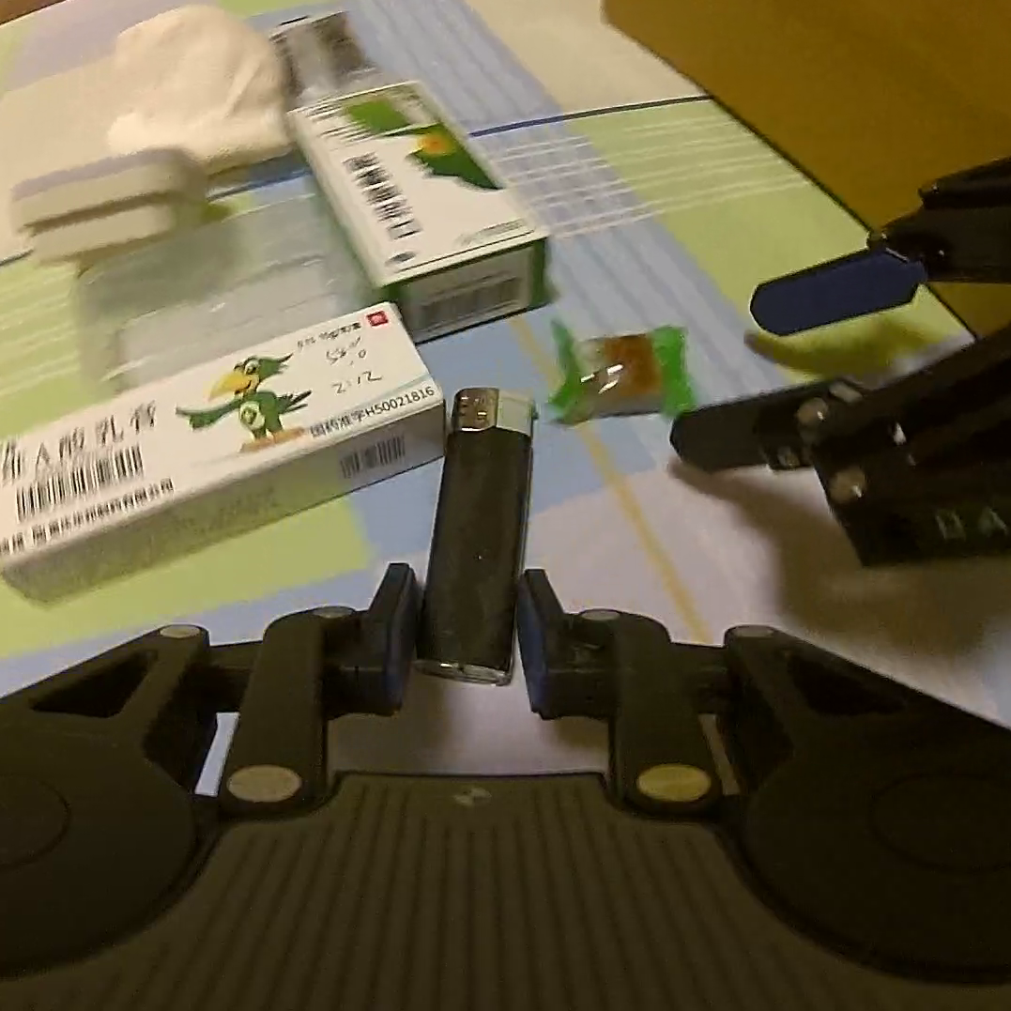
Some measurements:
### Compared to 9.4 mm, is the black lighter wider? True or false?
True

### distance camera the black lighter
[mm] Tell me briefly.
Its depth is about 148 mm.

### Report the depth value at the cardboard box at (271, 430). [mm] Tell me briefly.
168 mm or so.

